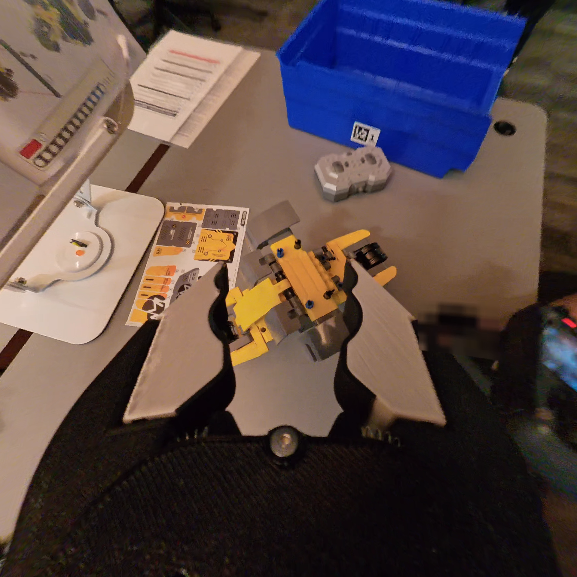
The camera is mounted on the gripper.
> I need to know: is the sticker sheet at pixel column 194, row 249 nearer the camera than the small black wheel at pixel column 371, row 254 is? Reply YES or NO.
NO
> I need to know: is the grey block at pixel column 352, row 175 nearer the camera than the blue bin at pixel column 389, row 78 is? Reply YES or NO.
YES
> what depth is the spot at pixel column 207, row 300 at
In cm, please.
10
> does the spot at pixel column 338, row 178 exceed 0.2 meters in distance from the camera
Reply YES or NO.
YES
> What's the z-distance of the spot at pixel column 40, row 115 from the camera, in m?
0.19
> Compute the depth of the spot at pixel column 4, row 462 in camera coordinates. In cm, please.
26
